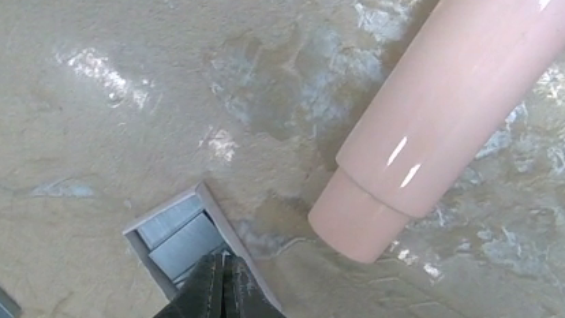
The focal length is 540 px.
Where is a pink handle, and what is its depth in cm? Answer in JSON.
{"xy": [464, 59], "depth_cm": 13.3}
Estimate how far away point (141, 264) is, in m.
0.194
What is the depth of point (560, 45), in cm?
13.0
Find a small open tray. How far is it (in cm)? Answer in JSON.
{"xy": [139, 238], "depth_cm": 19.0}
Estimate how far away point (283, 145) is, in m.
0.174
